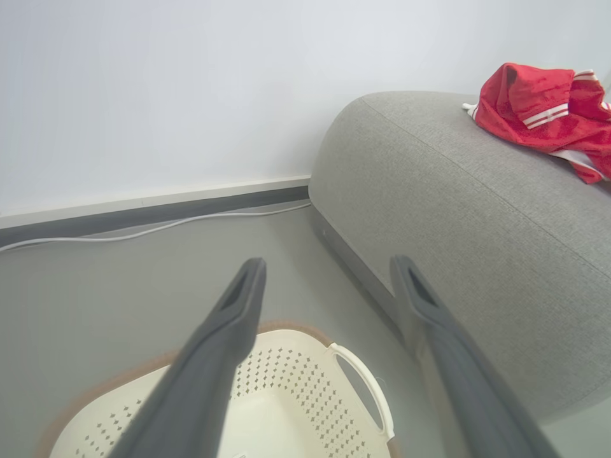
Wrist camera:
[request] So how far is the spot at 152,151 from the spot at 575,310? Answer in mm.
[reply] 670 mm
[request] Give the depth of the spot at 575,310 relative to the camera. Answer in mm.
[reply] 285 mm
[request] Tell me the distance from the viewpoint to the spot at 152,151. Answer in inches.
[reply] 23.2 in
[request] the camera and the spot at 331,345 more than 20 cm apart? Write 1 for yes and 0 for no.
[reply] 1
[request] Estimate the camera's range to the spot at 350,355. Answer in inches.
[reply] 13.3 in
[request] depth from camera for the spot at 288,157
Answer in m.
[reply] 0.754 m
